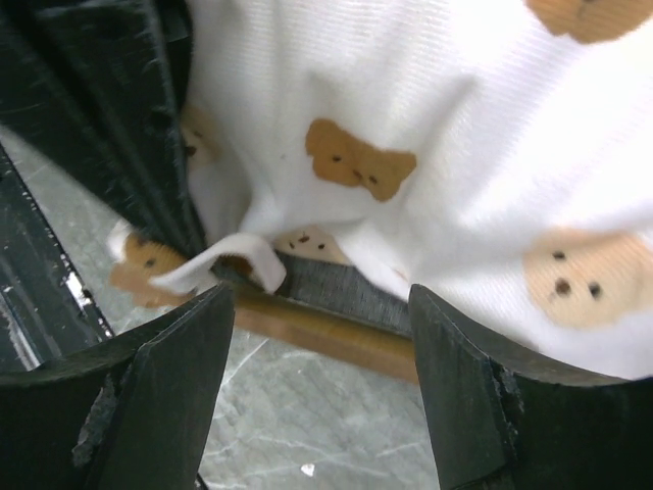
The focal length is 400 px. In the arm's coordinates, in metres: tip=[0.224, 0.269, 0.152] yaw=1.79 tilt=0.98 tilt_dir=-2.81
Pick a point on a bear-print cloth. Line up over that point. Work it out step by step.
Bear-print cloth: pixel (443, 133)
Spot straight below the gripper: (342, 289)
Gap right in the image ~ 0.041 m
Gap up in the image ~ 0.044 m
Image right, in the arm's axes = (cos(yaw), sin(yaw)) = (cos(1.79), sin(1.79)) = (-0.217, 0.976)
Image up, in the arm's axes = (-sin(yaw), cos(yaw)) = (-0.976, -0.217)
Move = gap right * image right + gap up * image up = 0.041 * (-0.217, 0.976) + 0.044 * (-0.976, -0.217) = (-0.052, 0.030) m
New position = tip + move = (0.224, 0.269) + (-0.052, 0.030) = (0.172, 0.299) m
Length of the move = sqrt((-0.052)**2 + 0.030**2) = 0.060 m
Lined up before the move (within 0.02 m)? 0.060 >= 0.02, so no
